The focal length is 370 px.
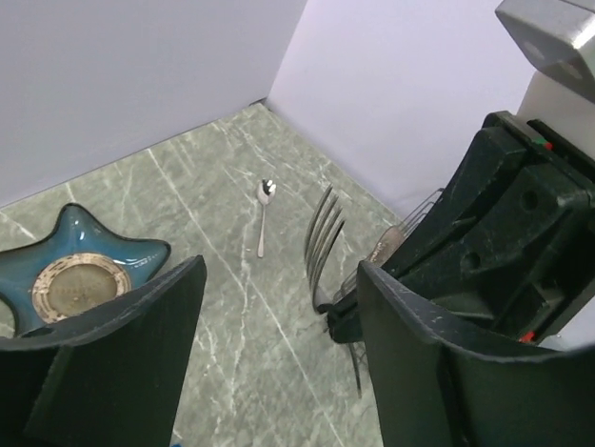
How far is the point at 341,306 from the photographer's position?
189 mm

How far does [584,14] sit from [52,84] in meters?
0.492

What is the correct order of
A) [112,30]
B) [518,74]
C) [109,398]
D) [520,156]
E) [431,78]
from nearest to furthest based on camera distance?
1. [109,398]
2. [520,156]
3. [112,30]
4. [518,74]
5. [431,78]

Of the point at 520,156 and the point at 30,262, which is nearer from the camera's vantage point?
the point at 520,156

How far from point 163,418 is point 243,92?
774 millimetres

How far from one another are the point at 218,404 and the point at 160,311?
403 mm

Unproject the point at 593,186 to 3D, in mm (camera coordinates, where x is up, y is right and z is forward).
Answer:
(13, 103, 129)

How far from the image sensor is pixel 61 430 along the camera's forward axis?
0.065m

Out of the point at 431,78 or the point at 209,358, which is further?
the point at 431,78

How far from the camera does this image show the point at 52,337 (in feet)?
0.230

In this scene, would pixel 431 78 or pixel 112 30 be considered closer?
pixel 112 30

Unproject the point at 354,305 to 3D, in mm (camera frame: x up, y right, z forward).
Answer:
(-41, 28, 185)

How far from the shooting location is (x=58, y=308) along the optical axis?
431 millimetres

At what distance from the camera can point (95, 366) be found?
2.77 inches

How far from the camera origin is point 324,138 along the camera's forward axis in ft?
2.892

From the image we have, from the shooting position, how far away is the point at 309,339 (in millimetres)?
553

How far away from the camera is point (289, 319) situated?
22.07 inches

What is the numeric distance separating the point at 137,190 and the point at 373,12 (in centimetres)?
52.9

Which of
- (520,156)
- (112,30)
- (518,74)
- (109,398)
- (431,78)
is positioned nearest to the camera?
(109,398)

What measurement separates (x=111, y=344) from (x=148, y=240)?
0.455 meters

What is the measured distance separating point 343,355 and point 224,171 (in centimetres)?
38.4

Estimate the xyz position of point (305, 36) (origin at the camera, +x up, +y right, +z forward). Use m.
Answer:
(0.392, 0.016, 0.780)

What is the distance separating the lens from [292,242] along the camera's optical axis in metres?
0.654
